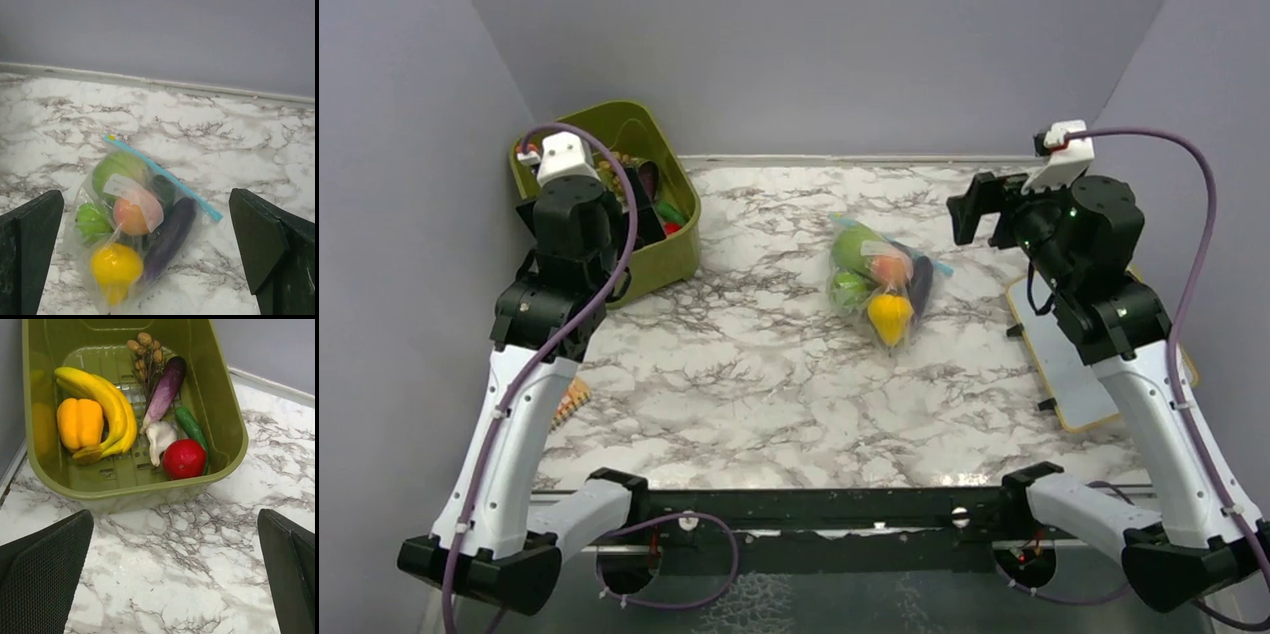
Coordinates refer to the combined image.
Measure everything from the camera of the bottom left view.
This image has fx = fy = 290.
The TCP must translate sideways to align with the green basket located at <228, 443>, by 0.069 meters to the right.
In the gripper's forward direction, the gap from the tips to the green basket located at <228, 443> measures 0.239 meters.
